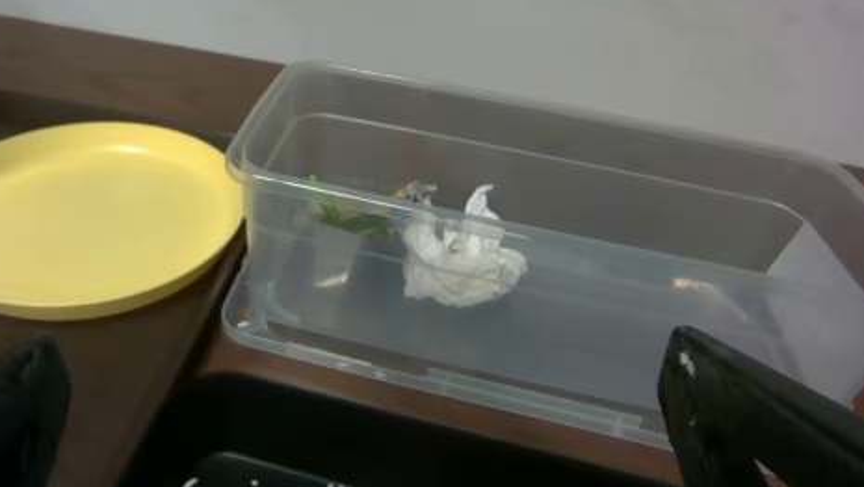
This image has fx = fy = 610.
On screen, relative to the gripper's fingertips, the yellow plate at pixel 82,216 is higher.
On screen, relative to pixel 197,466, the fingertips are higher.
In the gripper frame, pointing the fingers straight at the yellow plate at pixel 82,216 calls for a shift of 16.8 cm left and 11.3 cm down.
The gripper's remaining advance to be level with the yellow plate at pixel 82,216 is 25.3 cm.
